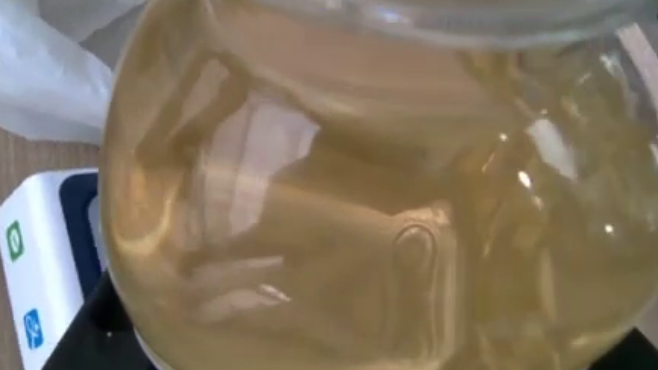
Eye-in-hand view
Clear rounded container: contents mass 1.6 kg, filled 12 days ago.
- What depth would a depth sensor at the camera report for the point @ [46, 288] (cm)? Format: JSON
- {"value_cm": 22.1}
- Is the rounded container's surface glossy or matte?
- Glossy
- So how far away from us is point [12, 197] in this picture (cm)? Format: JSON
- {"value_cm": 24.0}
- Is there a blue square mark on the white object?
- Yes, there is a blue square mark on it.
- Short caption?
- Close-up of a rounded, see-through container
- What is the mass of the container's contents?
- The contents have a mass of 1.6 kg.
